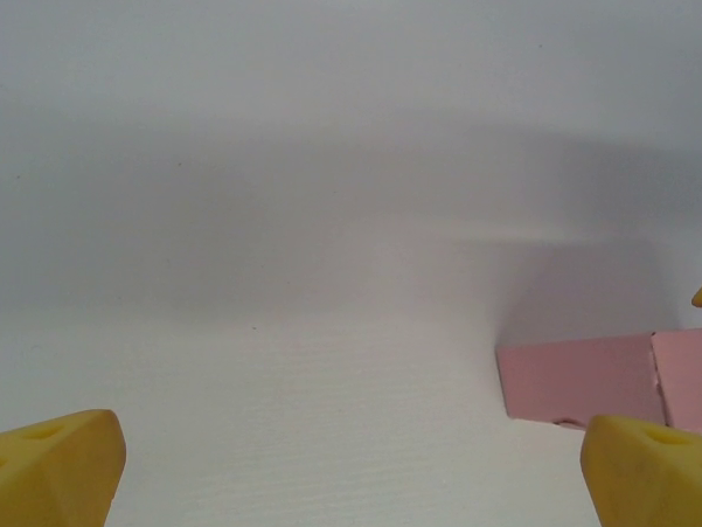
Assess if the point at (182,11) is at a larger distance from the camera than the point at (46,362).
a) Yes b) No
a
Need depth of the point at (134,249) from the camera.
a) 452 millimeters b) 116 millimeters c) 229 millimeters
c
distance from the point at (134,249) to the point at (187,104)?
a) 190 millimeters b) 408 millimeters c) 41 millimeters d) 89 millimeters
d
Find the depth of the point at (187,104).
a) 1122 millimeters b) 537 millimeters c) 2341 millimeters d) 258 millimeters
d
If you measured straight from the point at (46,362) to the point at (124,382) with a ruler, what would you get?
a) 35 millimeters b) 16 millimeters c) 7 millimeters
a
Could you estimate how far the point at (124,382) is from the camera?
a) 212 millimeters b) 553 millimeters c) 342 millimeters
a
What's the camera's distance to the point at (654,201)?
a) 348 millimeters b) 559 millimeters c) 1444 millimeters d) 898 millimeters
a
